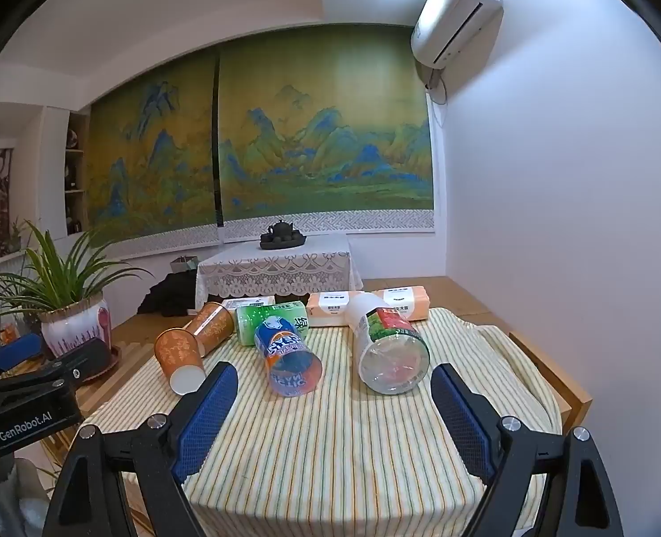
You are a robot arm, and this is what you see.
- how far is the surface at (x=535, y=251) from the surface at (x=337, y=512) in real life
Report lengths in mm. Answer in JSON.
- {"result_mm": 1087}
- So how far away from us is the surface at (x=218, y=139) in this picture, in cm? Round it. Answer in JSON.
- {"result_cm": 169}
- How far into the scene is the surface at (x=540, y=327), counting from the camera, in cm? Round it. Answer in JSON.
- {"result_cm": 81}
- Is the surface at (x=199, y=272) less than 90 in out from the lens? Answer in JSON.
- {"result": true}
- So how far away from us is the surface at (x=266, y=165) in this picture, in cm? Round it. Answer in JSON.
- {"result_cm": 175}
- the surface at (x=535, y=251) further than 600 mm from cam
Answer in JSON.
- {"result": true}
